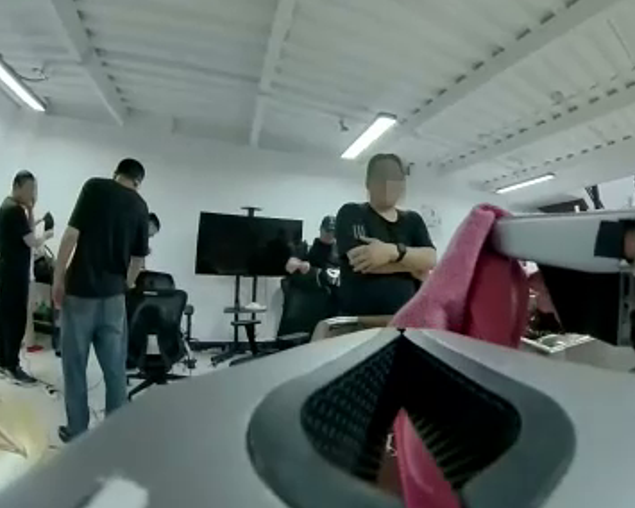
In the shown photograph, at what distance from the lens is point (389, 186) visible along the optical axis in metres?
1.14

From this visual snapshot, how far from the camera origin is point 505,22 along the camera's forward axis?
4.449 feet

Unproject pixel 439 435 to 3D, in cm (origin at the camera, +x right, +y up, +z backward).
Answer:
(3.9, -6.8, -8.5)

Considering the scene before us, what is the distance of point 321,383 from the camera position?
0.07 metres

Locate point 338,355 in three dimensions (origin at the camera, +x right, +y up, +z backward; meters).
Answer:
(0.006, -0.033, -0.089)

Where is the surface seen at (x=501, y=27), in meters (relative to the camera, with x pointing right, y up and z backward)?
(1.481, 1.928, -1.418)

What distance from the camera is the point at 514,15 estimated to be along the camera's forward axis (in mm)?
1257

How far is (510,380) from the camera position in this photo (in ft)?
0.20

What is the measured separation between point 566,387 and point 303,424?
0.222ft

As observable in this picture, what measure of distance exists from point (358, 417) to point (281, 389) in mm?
33

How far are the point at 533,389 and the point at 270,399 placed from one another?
68 millimetres

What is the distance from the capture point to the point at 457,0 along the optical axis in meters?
1.31

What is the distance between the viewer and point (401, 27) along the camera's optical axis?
1706mm

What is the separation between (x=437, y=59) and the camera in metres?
1.98

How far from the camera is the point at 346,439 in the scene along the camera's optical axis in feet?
0.28
